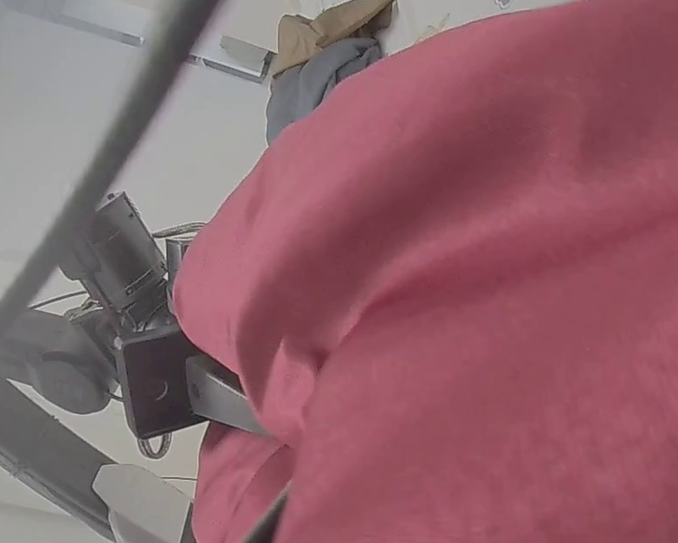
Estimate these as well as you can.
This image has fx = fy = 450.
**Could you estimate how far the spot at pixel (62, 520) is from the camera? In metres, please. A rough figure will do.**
2.76 m

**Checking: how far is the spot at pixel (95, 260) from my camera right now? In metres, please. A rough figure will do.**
0.26 m

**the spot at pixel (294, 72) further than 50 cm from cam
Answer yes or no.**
Yes

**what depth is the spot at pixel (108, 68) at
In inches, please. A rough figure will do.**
122 in

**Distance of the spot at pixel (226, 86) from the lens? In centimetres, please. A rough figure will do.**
359 cm

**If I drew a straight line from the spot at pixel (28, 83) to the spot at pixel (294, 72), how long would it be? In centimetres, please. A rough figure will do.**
308 cm

